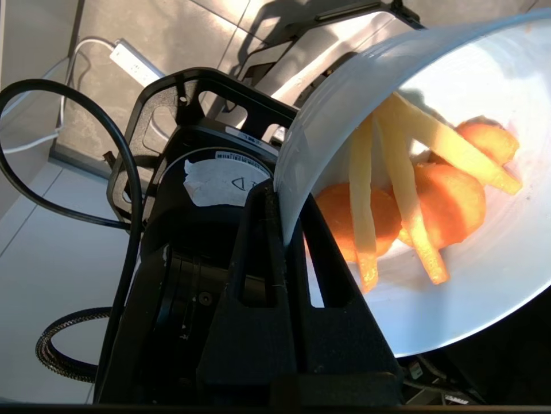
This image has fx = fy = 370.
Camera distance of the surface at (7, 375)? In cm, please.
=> about 73.1 cm
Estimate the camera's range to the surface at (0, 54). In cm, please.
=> about 60.1 cm
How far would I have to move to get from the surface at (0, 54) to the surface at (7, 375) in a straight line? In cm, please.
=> about 63.3 cm
